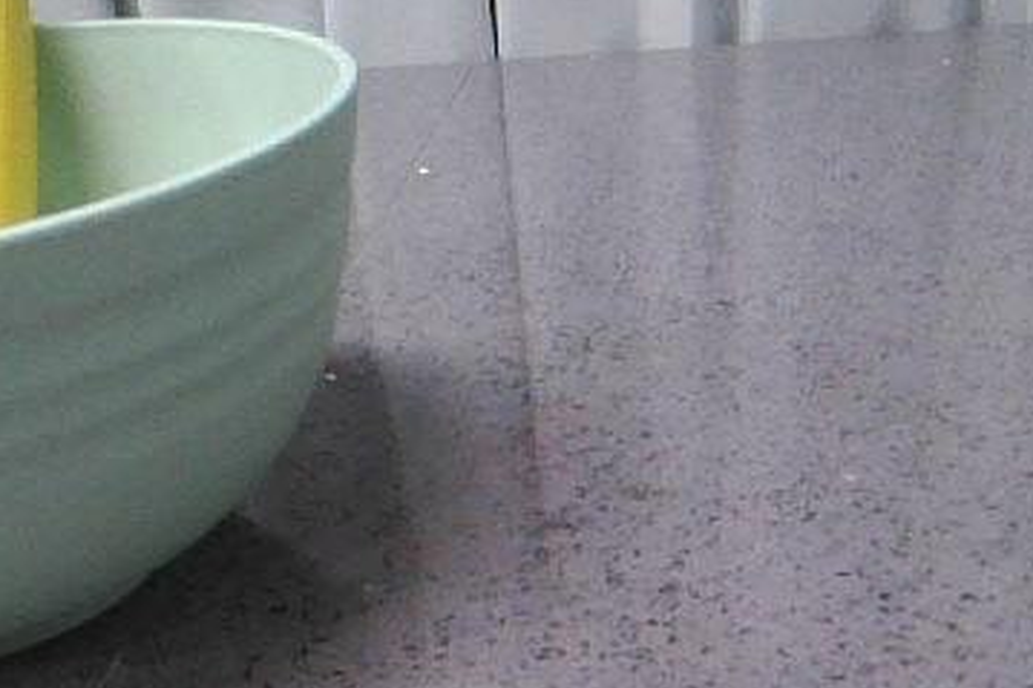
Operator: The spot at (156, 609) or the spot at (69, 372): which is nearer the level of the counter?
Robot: The spot at (156, 609)
